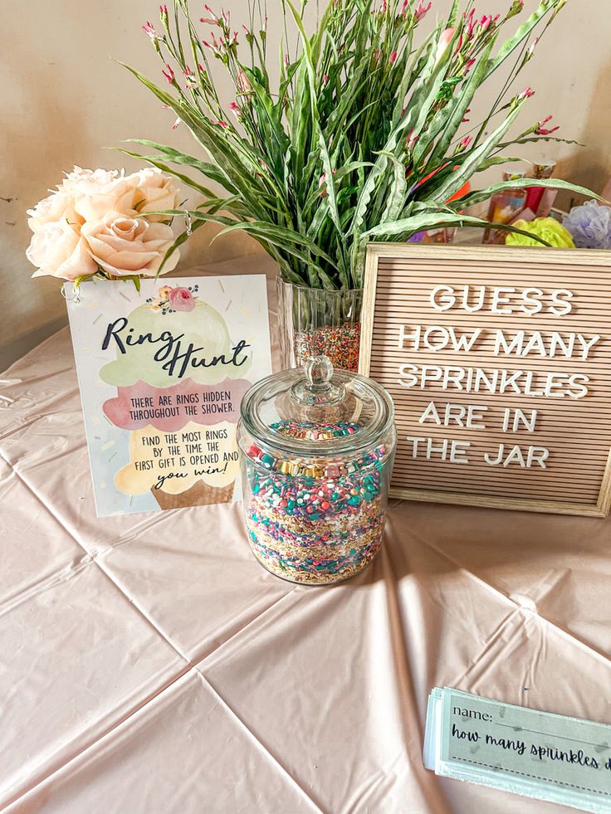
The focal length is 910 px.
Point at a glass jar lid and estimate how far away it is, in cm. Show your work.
Location: (317, 411)
Edges: (241, 409), (393, 412)
Span in the image = √((393 - 241)² + (412 - 409)²) = 152 px
Physical span ≈ 14.5 cm
Depth = focal length × physical span / span in the image = 910 × 14.5 / 152 = 86.8 cm
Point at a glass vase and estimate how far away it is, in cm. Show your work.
Location: (319, 324)
Edges: (278, 304), (359, 344)
Span in the image = √((359 - 278)² + (344 - 304)²) = 90 px
Physical span ≈ 9.9 cm
Depth = focal length × physical span / span in the image = 910 × 9.9 / 90 = 100.1 cm
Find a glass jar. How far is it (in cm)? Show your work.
Location: (315, 470)
Edges: (314, 583), (319, 356)
Span in the image = √((319 - 314)² + (583 - 356)²) = 227 px
Physical span ≈ 21.3 cm
Depth = focal length × physical span / span in the image = 910 × 21.3 / 227 = 85.4 cm
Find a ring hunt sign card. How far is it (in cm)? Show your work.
Location: (166, 386)
Edges: (146, 510), (184, 278)
Span in the image = √((184 - 146)² + (510 - 278)²) = 235 px
Physical span ≈ 24.4 cm
Depth = focal length × physical span / span in the image = 910 × 24.4 / 235 = 94.5 cm
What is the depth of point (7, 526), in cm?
94.6
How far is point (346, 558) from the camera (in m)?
0.86
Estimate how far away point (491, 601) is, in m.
0.87
